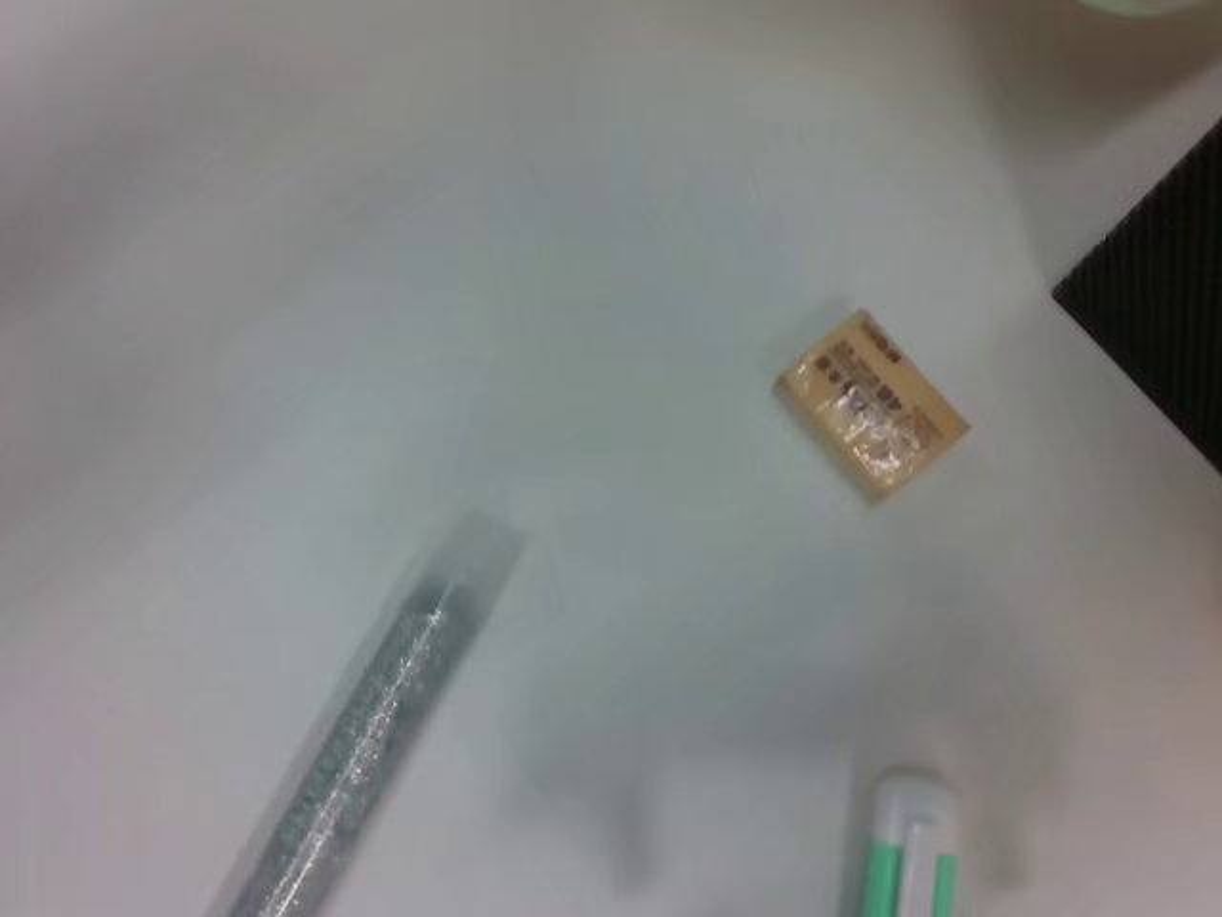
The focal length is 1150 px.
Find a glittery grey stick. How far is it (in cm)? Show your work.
Location: (363, 736)
Endpoints: (344, 708), (407, 744)
Size in the image = sqrt((407 - 344)**2 + (744 - 708)**2) = 73 px
True size ~ 1.4 cm
Distance from the camera = focal length * true size / size in the image = 1150 * 1.4 / 73 = 22.1 cm
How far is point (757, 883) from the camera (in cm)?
21.8
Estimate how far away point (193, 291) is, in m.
0.24
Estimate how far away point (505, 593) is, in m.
0.23
